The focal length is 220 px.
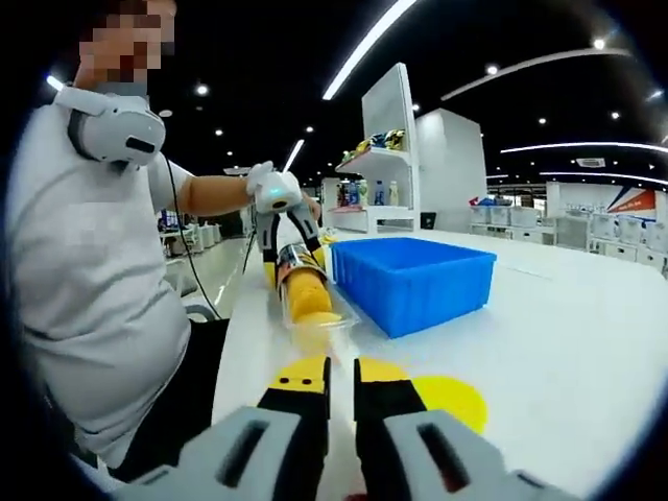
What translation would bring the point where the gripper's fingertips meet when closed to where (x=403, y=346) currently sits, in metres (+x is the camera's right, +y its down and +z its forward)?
(0.045, 0.036, 0.066)

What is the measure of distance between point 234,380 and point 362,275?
18.1cm

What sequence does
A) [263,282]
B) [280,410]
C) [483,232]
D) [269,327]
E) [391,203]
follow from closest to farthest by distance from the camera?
1. [280,410]
2. [269,327]
3. [263,282]
4. [391,203]
5. [483,232]

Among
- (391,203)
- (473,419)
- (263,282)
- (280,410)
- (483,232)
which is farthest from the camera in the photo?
(483,232)

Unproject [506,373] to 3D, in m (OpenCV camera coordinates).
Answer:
(0.133, 0.101, 0.124)

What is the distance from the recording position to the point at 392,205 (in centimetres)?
143.5

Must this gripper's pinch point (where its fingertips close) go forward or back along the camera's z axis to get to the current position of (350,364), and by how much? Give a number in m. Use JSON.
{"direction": "forward", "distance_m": 0.043}

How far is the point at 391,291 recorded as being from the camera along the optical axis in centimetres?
19.6

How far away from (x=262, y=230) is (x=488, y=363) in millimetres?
365

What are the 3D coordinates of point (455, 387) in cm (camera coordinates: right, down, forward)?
(7.8, 9.6, 11.9)

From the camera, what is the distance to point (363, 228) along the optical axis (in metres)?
1.34

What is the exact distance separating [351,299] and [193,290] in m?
1.28

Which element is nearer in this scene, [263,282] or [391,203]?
[263,282]

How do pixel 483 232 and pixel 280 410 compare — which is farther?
pixel 483 232

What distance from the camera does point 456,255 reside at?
303 mm

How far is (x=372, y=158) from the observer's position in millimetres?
1353

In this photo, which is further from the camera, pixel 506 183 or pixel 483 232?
pixel 506 183

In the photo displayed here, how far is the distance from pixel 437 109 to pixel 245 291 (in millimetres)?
3498

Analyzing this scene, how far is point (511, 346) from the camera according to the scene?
15.7cm

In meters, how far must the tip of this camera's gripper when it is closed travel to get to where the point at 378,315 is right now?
0.11

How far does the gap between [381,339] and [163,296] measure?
292 mm

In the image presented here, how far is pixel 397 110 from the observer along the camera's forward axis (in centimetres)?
134.5

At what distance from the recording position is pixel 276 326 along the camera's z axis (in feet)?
0.79

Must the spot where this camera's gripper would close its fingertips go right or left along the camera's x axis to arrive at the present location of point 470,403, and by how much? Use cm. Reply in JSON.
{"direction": "right", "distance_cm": 7.0}

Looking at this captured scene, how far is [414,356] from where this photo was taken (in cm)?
17.5

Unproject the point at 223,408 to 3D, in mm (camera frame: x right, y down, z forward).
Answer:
(-85, 110, 107)

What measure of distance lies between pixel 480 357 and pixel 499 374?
2.9cm
